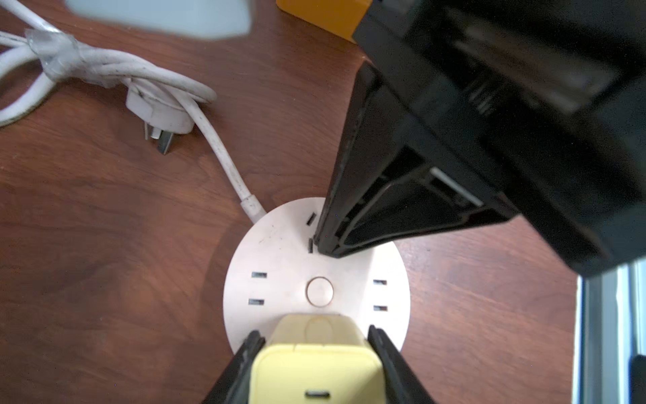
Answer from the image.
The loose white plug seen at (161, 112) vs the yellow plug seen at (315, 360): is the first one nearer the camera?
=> No
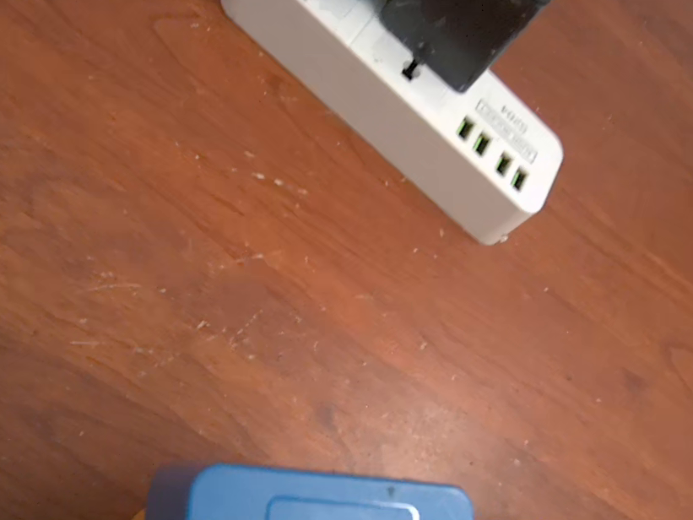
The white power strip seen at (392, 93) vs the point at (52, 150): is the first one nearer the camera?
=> No
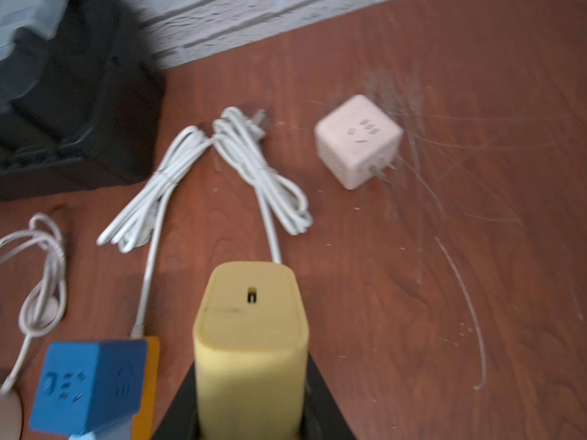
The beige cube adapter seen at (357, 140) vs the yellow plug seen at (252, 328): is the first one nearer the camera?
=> No
